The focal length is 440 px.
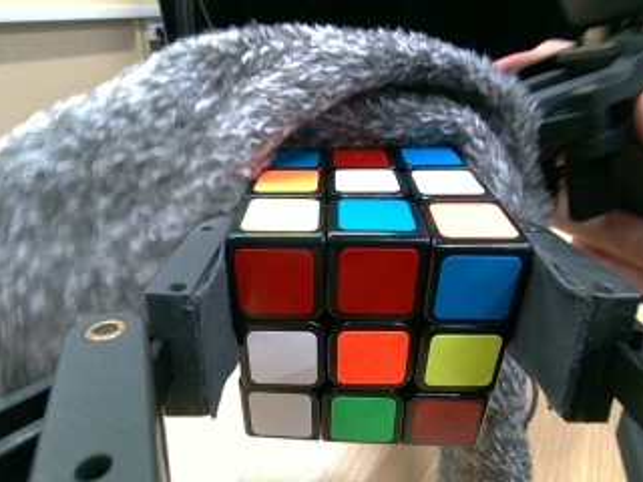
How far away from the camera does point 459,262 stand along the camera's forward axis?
78mm

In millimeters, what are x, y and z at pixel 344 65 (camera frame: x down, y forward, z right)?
(-47, 117, 6)

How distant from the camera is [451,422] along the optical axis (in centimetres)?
9.9

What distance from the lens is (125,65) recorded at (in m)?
1.68

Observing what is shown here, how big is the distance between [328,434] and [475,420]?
0.110ft

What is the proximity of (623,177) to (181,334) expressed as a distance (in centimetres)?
16.5

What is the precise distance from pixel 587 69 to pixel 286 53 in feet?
0.38

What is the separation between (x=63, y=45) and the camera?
1.47m

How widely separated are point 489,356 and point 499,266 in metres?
0.02

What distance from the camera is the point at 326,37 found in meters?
0.12

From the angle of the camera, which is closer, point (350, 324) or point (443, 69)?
point (350, 324)

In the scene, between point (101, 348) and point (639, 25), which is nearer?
point (101, 348)

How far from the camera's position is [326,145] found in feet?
0.42

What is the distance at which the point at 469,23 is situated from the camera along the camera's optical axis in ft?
3.51

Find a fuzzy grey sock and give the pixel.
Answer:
(101,242)

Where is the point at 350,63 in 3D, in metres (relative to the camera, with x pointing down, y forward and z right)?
(-0.048, 0.117, 0.008)

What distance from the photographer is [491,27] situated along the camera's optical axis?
1046 millimetres

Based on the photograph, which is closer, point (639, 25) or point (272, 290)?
point (272, 290)

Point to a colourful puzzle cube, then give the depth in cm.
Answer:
(370, 292), 8.4 cm
